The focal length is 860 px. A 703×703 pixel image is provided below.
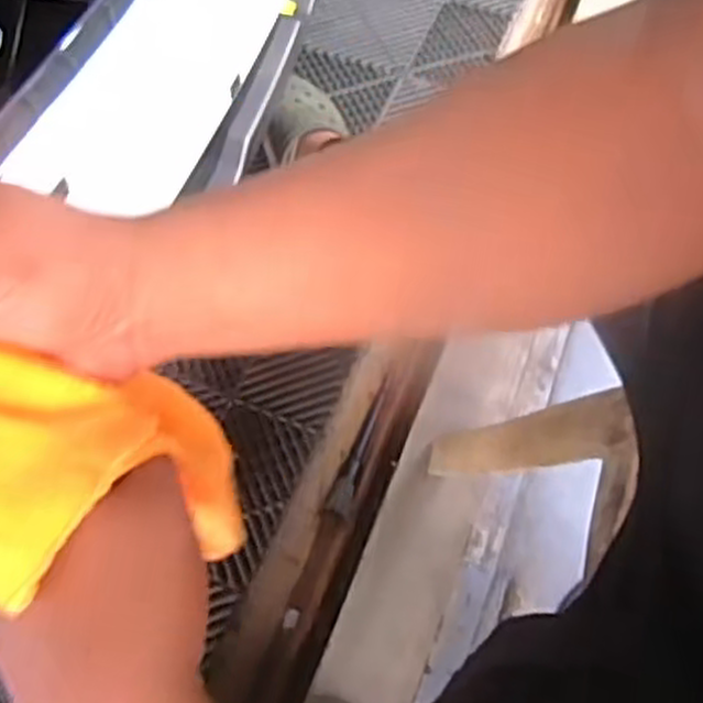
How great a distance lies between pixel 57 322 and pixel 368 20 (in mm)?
1214

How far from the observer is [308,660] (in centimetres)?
93.4

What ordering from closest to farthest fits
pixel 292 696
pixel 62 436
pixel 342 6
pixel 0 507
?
1. pixel 0 507
2. pixel 62 436
3. pixel 292 696
4. pixel 342 6

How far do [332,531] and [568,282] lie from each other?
676mm

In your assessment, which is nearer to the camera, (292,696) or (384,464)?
(292,696)

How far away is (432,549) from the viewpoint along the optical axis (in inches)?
37.57

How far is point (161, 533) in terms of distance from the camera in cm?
31.9

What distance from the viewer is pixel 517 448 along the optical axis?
0.768 m

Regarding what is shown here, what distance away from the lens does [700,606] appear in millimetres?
370

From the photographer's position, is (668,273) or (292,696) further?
(292,696)

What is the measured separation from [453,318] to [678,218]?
91 millimetres

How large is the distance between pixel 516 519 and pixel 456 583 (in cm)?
9.7

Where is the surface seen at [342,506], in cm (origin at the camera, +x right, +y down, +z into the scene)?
(-1.2, 17.4, 99.8)

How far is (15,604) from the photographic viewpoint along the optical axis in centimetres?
28.5

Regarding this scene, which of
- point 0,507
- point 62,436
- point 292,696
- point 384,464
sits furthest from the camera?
point 384,464

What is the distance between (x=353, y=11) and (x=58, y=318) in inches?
48.00

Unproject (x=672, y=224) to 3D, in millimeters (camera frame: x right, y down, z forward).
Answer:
(121, -48, 338)

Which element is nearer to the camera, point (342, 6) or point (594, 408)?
point (594, 408)

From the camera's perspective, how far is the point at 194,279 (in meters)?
0.314

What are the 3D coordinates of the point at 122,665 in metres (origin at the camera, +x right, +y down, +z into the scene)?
(-0.075, 0.102, 0.285)

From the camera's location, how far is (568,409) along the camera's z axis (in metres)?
0.710

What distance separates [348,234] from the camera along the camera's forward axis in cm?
32.2

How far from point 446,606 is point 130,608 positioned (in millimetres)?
677
